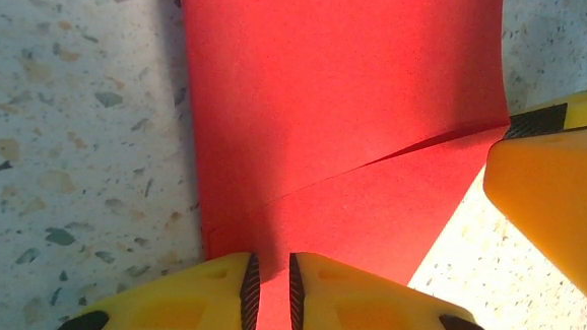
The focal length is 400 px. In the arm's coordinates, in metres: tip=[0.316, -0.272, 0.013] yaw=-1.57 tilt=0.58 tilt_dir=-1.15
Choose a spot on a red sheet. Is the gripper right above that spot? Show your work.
Red sheet: at (342, 4)
Where the gripper would land: (265, 264)
Offset right in the picture ≈ 0.019 m
Offset up in the picture ≈ 0.061 m
Picture right, in the arm's axes = (cos(yaw), sin(yaw)) = (cos(-1.57), sin(-1.57)) = (0.001, -1.000)
Picture up, in the arm's axes = (-sin(yaw), cos(yaw)) = (1.000, 0.001)
Move = offset right * picture right + offset up * picture up = 0.019 * (0.001, -1.000) + 0.061 * (1.000, 0.001) = (0.061, -0.019) m
Target = tip + move = (0.316, -0.272) + (0.061, -0.019) = (0.377, -0.291) m
Length of the move = sqrt(0.061^2 + (-0.019)^2) = 0.064 m
Lined up (within 0.02 m)? 0.064 >= 0.02, so no
